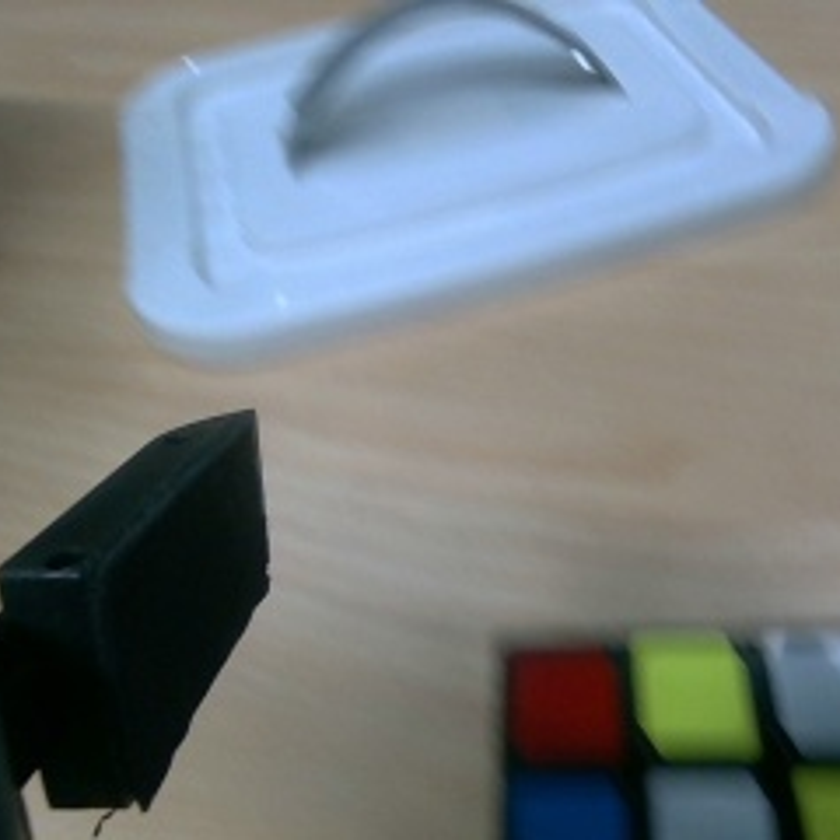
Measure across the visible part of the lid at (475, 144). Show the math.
Actual size ≈ 23.5 cm
Endpoints: (127, 232), (775, 70)
Size in the image = √((775 − 127)² + (232 − 70)²) = 668 px
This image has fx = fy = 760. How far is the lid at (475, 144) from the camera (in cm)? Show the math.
Depth = focal length × actual size ÷ size in the image = 760 × 23.5 ÷ 668 = 26.7 cm
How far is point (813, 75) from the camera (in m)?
0.292
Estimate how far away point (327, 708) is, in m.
0.164
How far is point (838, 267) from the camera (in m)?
0.230
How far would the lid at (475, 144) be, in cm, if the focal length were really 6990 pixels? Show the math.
Depth = focal length × actual size ÷ size in the image = 6990 × 23.5 ÷ 668 = 245.9 cm
